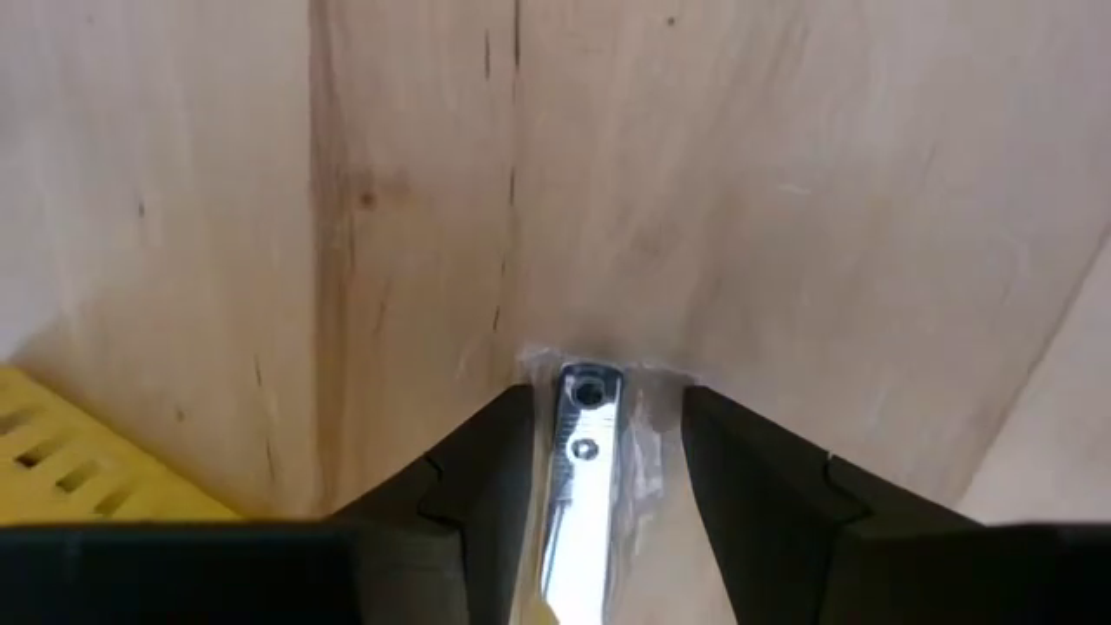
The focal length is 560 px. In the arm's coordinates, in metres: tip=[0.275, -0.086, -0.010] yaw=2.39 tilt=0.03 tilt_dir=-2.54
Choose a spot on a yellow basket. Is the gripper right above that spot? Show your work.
Yellow basket: at (78, 476)
Spot straight below the gripper: (612, 415)
Offset right in the picture ≈ -0.096 m
Offset up in the picture ≈ -0.005 m
Picture right, in the arm's axes = (cos(yaw), sin(yaw)) = (cos(2.39), sin(2.39)) = (-0.731, 0.683)
Picture up, in the arm's axes = (-sin(yaw), cos(yaw)) = (-0.683, -0.731)
Move = offset right × picture right + offset up × picture up = -0.096 × (-0.731, 0.683) + (-0.005) × (-0.683, -0.731) = (0.074, -0.062) m
Target = tip + move = (0.275, -0.086) + (0.074, -0.062) = (0.349, -0.148) m
Distance to move = √(0.074² + (-0.062)²) = 0.097 m
Lined up (within 0.02 m)? 0.097 ≥ 0.02, so no
